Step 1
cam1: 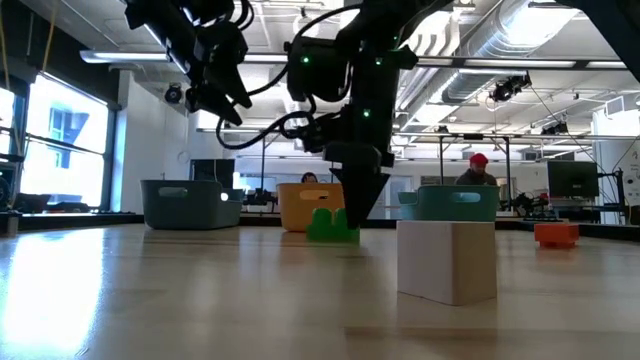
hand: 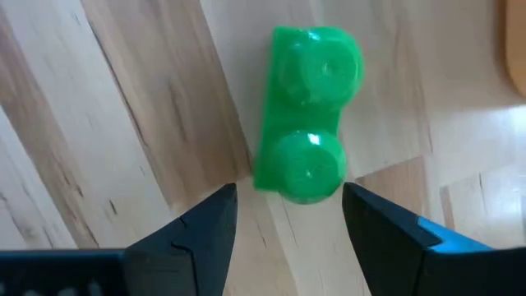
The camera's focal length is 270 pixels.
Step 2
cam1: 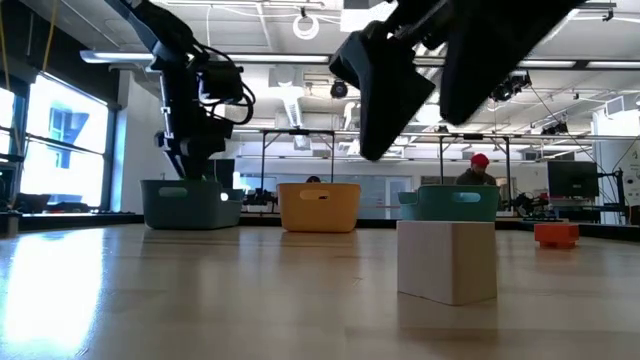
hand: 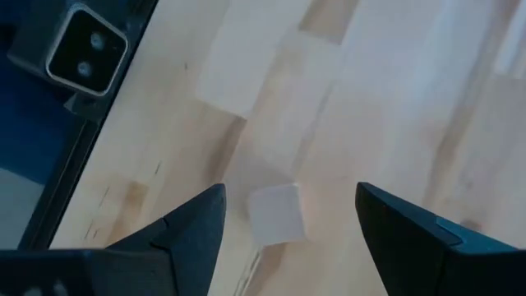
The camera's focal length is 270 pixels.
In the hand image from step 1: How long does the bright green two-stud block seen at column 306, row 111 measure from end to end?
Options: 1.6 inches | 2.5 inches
2.5 inches
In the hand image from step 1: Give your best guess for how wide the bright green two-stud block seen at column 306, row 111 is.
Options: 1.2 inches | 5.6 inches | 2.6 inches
1.2 inches
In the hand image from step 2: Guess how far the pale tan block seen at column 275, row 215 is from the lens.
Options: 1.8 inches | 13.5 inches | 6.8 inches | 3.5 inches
6.8 inches
